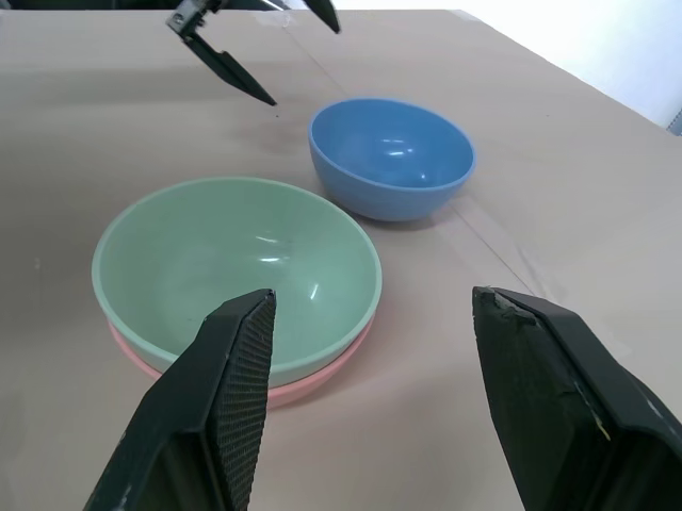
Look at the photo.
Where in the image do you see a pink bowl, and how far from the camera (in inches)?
<297, 390>, 7.9in
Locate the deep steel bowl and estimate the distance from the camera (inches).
Not found.
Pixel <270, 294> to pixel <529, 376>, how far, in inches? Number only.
2.2
